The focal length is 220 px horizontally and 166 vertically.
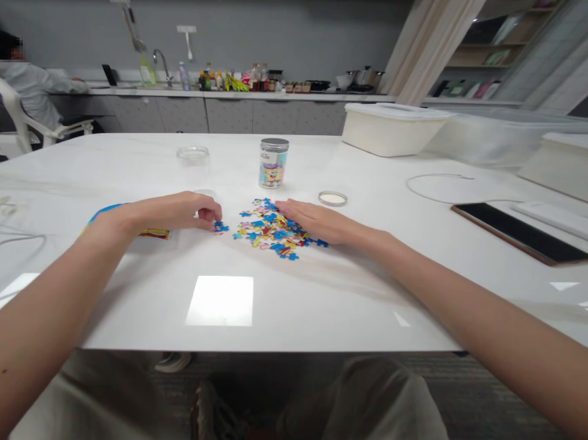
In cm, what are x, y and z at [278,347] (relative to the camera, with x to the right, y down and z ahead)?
(-1.6, 15.4, 20.8)

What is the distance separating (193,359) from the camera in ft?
2.296

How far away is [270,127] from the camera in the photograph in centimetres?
191.3

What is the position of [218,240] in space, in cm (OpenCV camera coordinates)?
(-11.2, 4.0, 30.6)

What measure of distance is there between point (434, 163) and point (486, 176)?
0.400 feet

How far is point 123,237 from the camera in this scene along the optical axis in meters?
0.197

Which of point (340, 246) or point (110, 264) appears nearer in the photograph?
point (110, 264)

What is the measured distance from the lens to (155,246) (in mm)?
283

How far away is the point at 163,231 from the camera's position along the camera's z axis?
0.284 m

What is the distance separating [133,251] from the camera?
27.2cm

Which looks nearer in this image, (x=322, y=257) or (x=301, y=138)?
(x=322, y=257)

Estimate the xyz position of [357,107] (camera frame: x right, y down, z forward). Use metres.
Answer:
(0.197, -0.479, 0.711)

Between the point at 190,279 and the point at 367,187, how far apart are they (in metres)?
0.423

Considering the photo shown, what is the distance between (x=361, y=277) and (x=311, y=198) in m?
0.214

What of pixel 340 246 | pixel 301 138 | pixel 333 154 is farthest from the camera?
pixel 301 138

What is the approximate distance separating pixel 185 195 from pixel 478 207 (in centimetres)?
52.3

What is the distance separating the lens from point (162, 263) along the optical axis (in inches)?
10.25

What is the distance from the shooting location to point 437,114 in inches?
23.78

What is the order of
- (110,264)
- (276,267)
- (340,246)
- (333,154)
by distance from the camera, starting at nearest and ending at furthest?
1. (110,264)
2. (276,267)
3. (340,246)
4. (333,154)

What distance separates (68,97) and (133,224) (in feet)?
7.741

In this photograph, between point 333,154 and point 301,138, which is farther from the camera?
point 301,138

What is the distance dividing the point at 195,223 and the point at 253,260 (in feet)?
0.351

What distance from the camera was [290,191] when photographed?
455 mm
